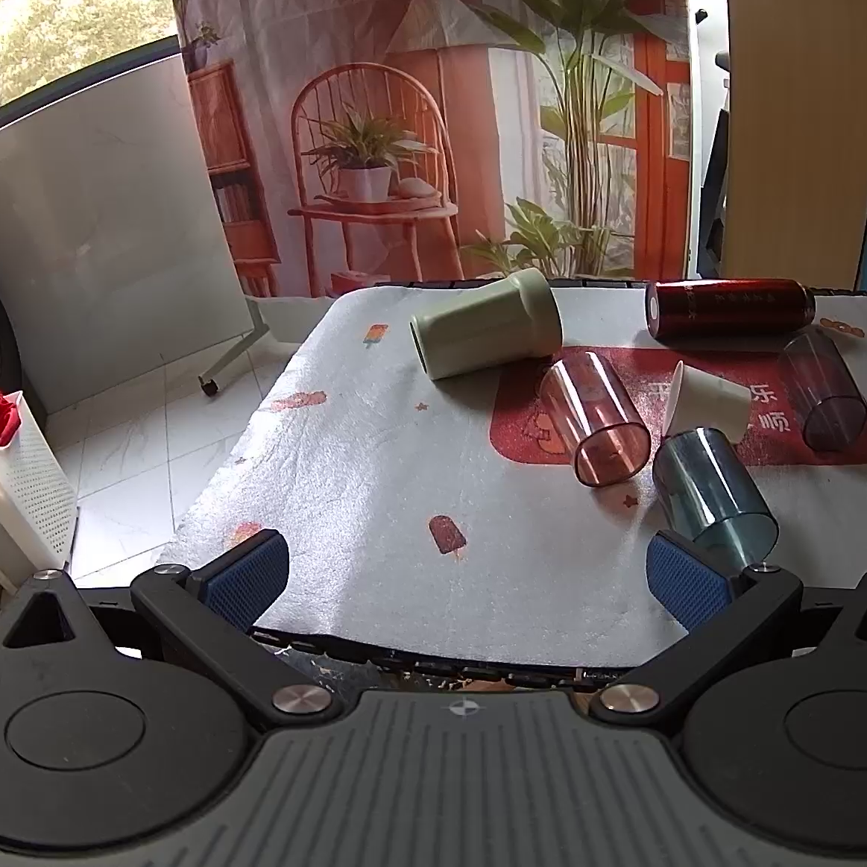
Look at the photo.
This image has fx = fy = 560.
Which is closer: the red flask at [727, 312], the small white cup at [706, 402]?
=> the small white cup
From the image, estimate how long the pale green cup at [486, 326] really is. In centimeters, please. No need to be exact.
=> About 14 cm.
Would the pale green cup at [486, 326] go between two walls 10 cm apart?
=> yep
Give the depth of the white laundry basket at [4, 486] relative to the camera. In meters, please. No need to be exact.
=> About 0.85 m.
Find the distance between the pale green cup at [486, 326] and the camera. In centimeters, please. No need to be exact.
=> Somewhere near 52 cm.
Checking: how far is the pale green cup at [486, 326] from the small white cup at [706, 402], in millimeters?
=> Best guess: 215 mm.
